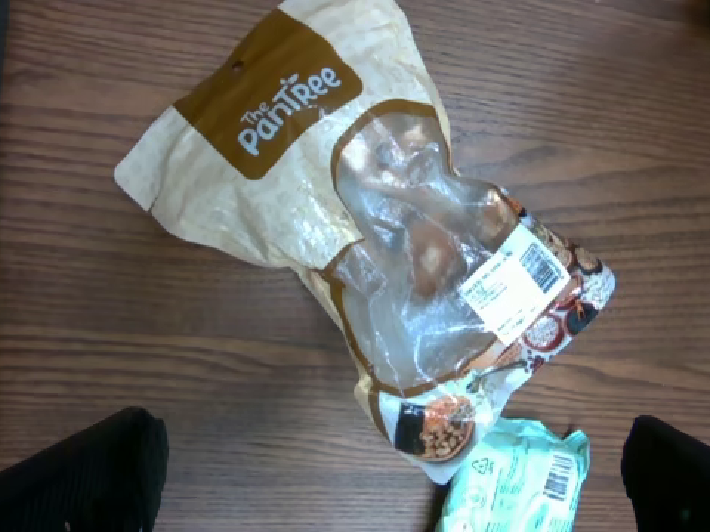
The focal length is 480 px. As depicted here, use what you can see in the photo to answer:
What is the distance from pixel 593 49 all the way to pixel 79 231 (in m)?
0.288

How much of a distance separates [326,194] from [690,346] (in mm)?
244

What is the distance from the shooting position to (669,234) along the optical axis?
0.273 metres

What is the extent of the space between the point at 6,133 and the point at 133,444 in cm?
21.1

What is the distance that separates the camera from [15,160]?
23.7 centimetres

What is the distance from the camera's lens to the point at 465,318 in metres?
0.227

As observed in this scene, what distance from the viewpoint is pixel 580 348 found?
27.3 centimetres

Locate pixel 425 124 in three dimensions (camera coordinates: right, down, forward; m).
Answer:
(0.034, -0.068, 0.230)

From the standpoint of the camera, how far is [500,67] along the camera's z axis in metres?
0.256

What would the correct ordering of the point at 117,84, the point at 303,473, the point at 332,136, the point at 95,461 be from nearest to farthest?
the point at 95,461, the point at 332,136, the point at 117,84, the point at 303,473

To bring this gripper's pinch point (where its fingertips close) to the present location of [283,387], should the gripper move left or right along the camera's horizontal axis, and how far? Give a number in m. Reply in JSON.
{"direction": "left", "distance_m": 0.043}

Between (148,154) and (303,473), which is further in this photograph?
(303,473)

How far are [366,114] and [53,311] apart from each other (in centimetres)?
17.7

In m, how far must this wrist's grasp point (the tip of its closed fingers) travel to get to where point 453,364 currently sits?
0.139

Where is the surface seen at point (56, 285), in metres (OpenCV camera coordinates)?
(-0.143, 0.010, 0.242)

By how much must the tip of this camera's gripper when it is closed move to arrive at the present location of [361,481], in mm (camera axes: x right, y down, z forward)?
(-2, 85, 170)

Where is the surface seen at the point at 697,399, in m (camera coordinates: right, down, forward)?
(0.215, 0.084, 0.283)

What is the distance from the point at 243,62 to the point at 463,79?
0.114 meters

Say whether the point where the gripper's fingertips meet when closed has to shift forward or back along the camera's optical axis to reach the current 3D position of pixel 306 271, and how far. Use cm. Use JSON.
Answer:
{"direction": "forward", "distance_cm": 12.8}

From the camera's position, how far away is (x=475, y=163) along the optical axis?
0.259 meters

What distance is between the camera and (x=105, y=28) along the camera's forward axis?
0.775 ft

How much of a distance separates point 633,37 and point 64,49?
0.980 feet

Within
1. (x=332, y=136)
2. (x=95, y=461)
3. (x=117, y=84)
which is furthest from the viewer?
(x=117, y=84)

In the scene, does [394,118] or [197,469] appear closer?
[394,118]

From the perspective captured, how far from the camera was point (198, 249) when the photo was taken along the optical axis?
24.8cm

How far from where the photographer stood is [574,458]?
0.843 ft

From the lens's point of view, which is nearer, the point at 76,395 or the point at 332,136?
the point at 332,136
